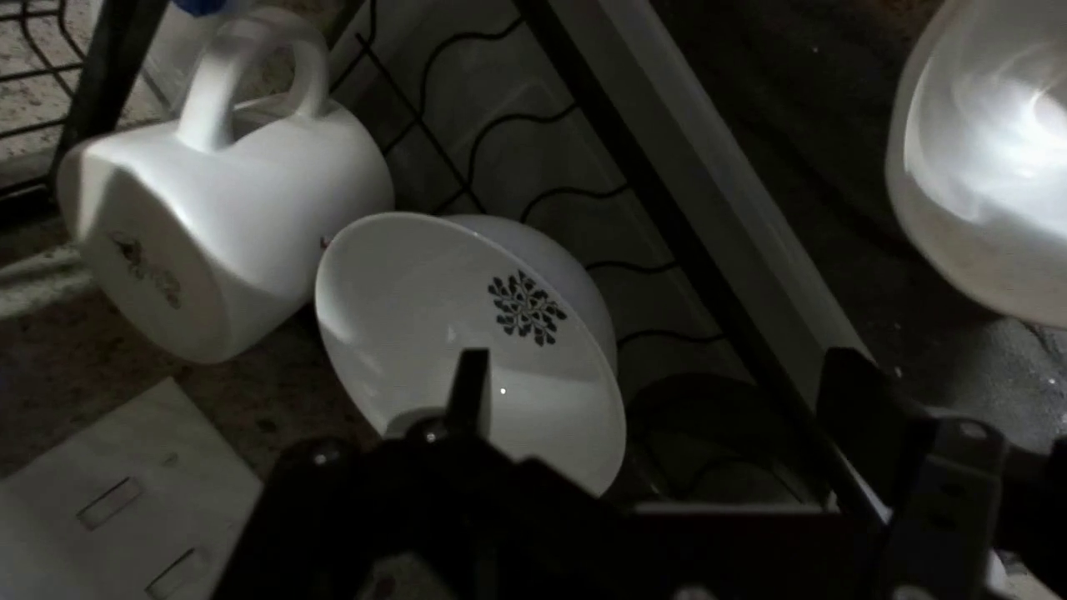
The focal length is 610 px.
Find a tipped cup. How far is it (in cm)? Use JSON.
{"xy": [275, 200], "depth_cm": 23.6}
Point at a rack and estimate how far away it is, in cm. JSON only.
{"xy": [617, 142], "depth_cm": 21.0}
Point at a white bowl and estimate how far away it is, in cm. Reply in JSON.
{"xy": [433, 317], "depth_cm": 29.4}
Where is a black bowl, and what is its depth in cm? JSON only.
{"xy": [696, 403], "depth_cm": 27.7}
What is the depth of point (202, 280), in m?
0.22
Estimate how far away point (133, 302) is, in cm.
26.0
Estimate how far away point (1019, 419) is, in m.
0.26
